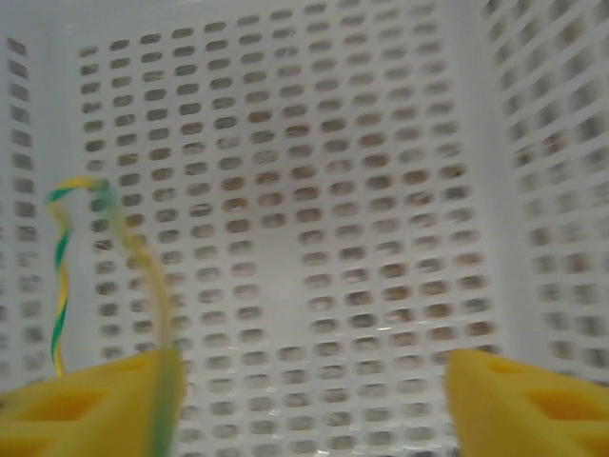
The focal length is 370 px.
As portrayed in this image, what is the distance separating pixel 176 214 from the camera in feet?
0.547

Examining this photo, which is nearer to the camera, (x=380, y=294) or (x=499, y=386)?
(x=499, y=386)

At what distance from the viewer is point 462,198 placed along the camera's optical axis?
6.16 inches

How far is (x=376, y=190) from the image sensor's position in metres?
0.160

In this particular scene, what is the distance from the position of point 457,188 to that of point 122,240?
0.149 meters

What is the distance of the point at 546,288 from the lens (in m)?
0.140

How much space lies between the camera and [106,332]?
16.4 centimetres

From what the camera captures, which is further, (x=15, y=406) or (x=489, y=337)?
(x=489, y=337)

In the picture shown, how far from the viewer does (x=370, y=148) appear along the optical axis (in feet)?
0.530

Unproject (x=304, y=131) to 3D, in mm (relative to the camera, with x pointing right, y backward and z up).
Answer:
(-2, -165, 43)

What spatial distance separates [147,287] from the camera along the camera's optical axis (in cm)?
16.4

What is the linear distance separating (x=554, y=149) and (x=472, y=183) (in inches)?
1.33

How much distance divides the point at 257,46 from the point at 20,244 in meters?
0.131

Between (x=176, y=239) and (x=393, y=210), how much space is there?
9.6cm

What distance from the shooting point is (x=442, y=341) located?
15.2 centimetres

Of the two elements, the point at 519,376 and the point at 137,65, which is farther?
the point at 137,65

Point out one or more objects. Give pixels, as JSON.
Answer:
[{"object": "twisted yellow-green cable", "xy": [62, 277]}]

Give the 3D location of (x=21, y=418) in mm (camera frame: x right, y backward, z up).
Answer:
(-47, -61, -31)
